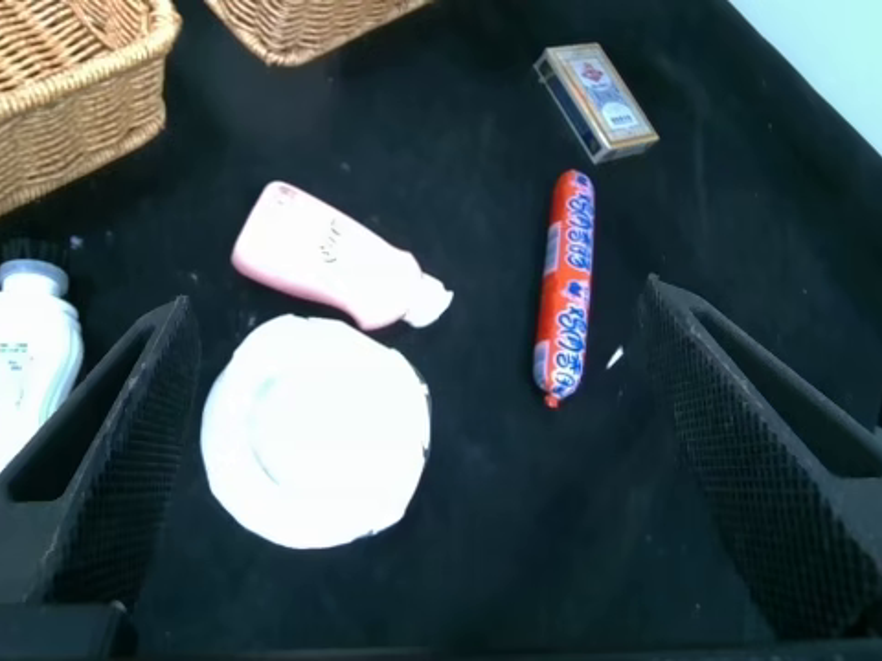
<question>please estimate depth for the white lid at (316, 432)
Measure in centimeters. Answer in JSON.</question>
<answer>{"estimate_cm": 25.6}</answer>
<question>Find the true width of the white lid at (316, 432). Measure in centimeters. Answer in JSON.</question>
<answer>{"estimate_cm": 9.9}</answer>
